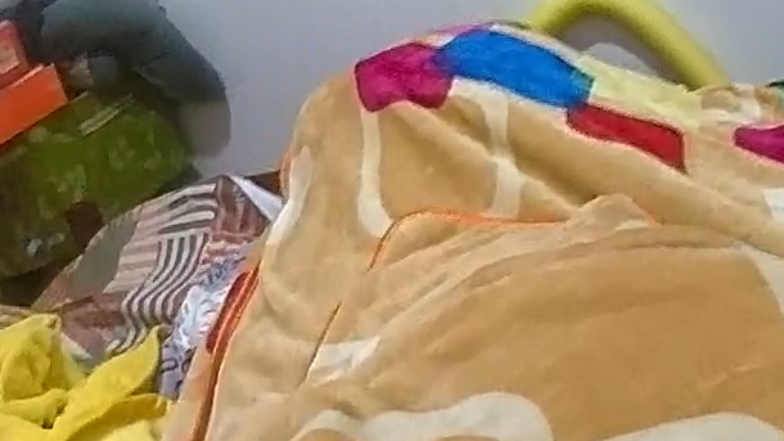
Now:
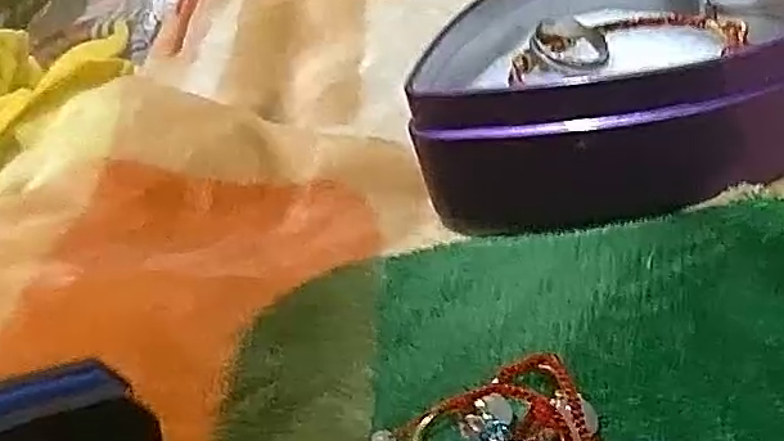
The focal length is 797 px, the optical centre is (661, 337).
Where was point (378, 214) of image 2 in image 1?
out of view
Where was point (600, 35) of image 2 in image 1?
out of view
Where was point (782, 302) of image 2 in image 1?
out of view
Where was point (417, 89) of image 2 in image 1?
out of view
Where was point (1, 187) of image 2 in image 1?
out of view
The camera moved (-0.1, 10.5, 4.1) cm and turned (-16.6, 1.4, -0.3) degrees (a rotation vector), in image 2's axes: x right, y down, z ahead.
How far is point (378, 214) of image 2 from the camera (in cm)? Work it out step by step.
In image 1: out of view, so can't triangulate
Depth by eye ≈ 19.5 cm
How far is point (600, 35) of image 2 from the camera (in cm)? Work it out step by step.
In image 1: out of view, so can't triangulate
Depth by eye ≈ 20.9 cm
